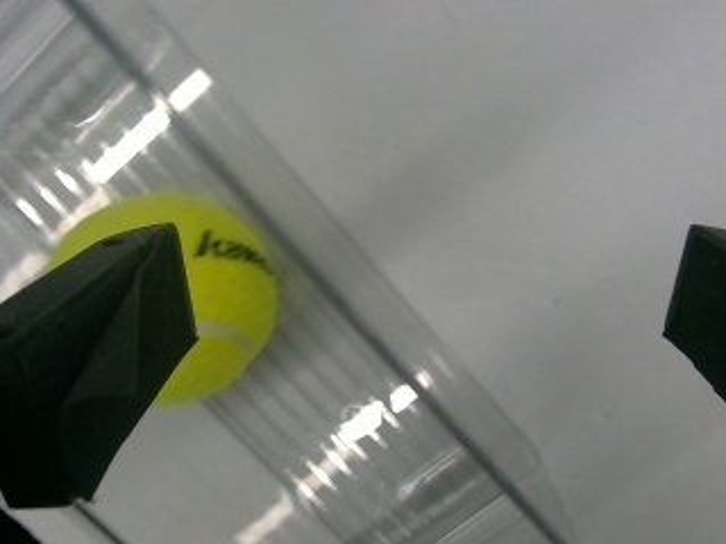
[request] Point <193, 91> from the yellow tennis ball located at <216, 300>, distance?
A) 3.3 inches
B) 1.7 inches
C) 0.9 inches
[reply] A
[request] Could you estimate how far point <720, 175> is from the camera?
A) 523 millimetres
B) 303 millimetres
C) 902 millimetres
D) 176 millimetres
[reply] D
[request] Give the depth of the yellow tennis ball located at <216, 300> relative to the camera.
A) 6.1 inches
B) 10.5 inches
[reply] A
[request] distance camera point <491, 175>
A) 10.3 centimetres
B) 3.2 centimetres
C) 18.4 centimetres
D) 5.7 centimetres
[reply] C
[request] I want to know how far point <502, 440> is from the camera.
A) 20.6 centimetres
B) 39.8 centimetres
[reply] A
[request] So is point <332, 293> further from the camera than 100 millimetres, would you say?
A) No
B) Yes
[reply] B
